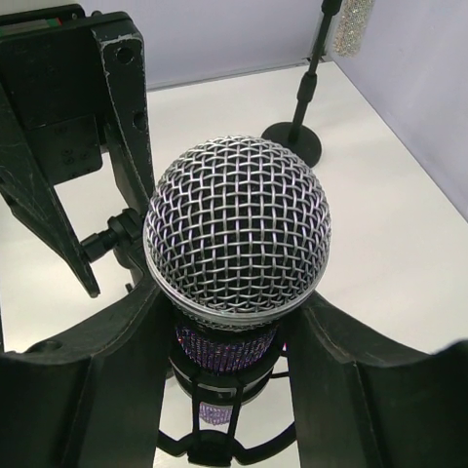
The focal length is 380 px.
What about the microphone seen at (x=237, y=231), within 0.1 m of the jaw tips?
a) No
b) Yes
b)
